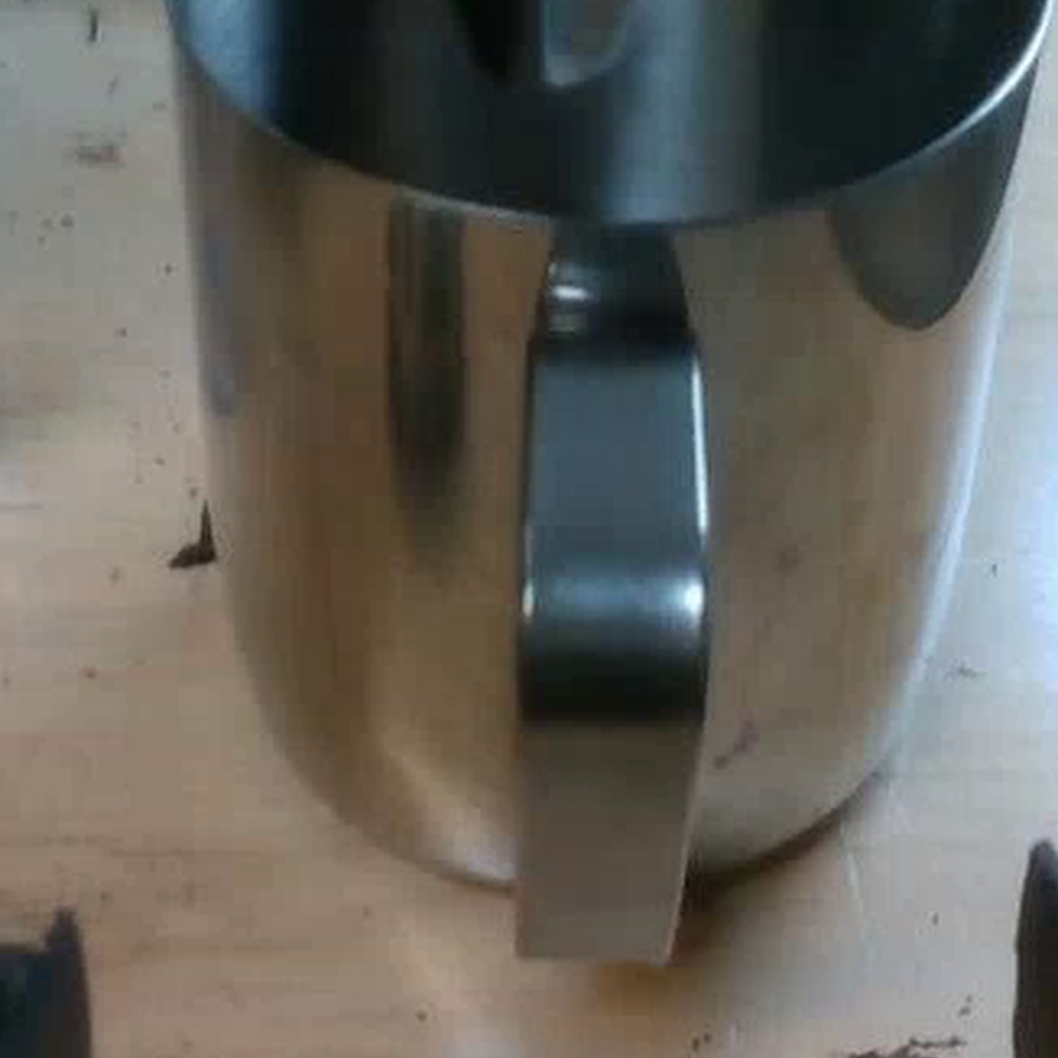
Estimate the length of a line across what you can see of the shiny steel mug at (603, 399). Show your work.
True span ≈ 7.2 cm
Edge pixels: (206, 399), (981, 399)
Apparent span = 981 - 206 = 775 px
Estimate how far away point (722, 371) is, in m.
0.155
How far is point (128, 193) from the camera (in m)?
0.290
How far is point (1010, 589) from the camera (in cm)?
24.1
